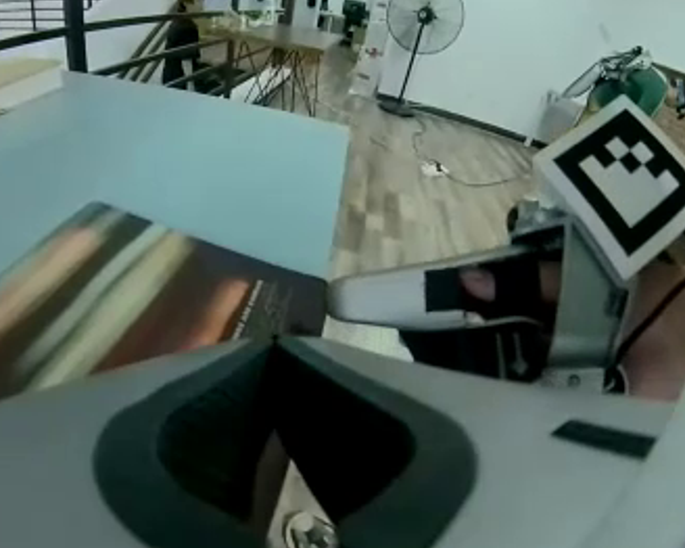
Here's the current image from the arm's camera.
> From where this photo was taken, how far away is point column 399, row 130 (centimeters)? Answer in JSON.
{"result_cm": 285}
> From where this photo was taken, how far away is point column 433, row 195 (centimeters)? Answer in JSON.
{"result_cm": 213}
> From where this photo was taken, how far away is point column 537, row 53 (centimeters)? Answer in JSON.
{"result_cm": 279}
